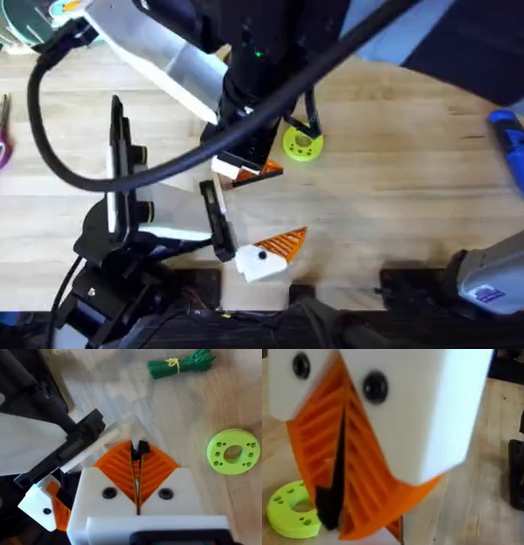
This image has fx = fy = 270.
- what is distance between the spot at pixel <359, 376> and the spot at pixel <355, 365>
(Unit: cm) Just the number.
= 0.4
- How far is the spot at pixel <359, 376> from where the picture was taken in cm? Just the number.
= 9.2
- depth of the spot at pixel <423, 463>
(Unit: cm) Just the number.
= 9.2
- Give an estimate of the distance between the spot at pixel <375, 378> and the spot at pixel <459, 351>. (Unit: cm) Just the number.
= 2.7
- Work out how far the spot at pixel <510, 370> is from the spot at pixel <429, 356>. (Unit: cm) Just the number.
= 190.6
- Tell me the distance between the camera and the spot at pixel <429, 356>. (Unit: cm) Just the number.
= 7.8
